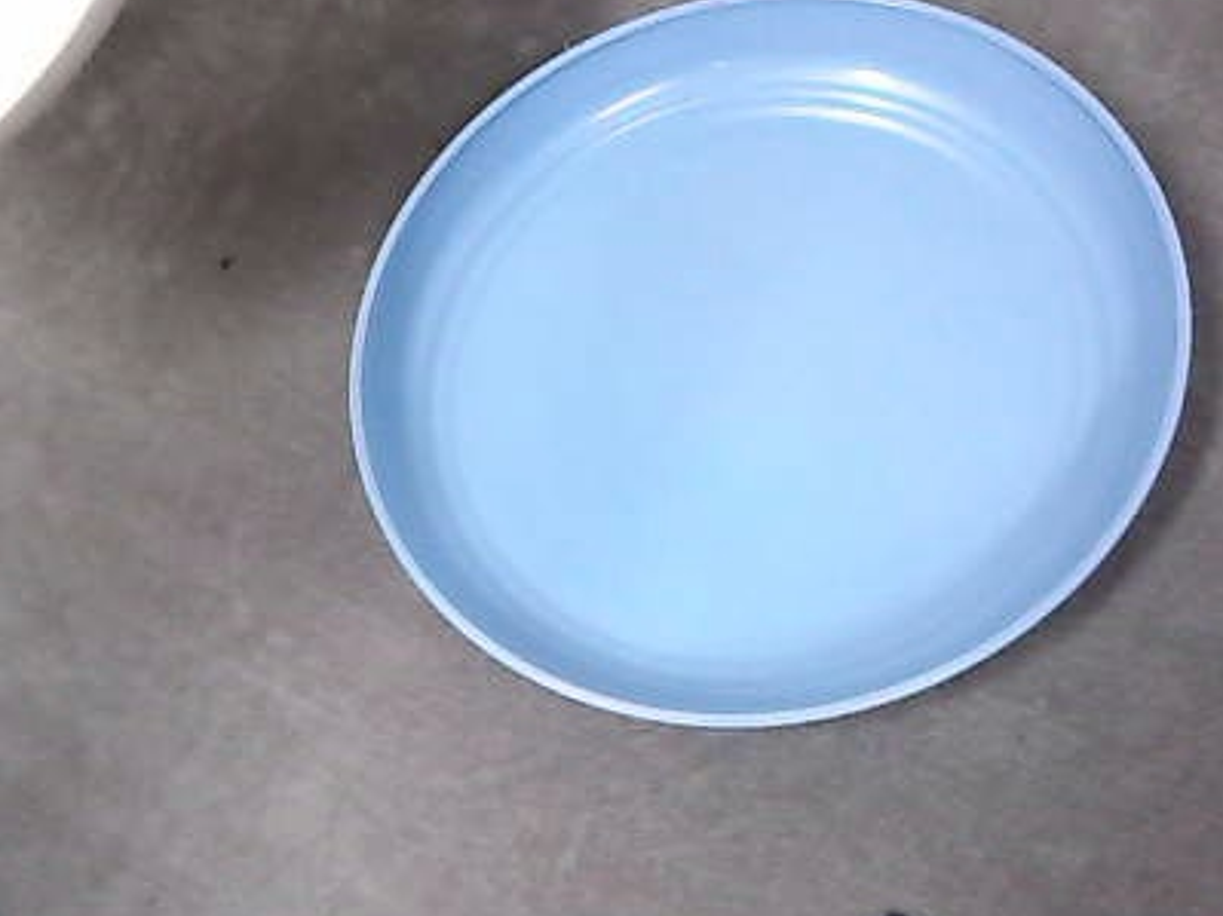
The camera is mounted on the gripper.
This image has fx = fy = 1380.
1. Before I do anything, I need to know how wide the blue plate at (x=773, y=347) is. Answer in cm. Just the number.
20.0
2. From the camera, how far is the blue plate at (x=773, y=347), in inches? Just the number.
14.1
